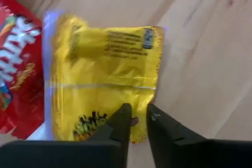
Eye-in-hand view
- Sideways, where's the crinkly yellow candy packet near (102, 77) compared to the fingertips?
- Left 0.024 metres
